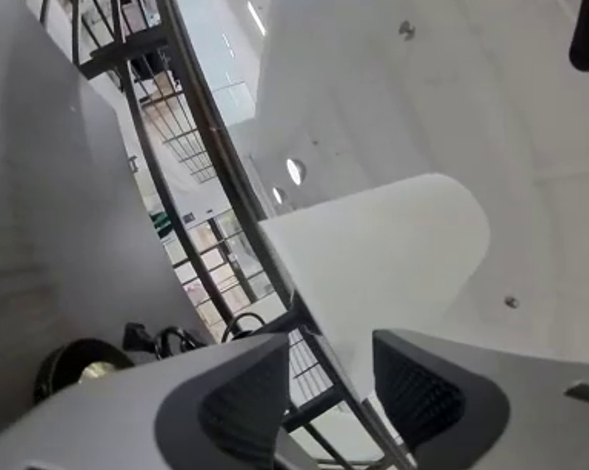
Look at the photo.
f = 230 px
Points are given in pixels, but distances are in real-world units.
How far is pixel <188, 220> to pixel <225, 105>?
roughly 4.13 meters
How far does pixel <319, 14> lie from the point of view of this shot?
roughly 2.20 meters
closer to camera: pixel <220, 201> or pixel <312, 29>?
pixel <312, 29>
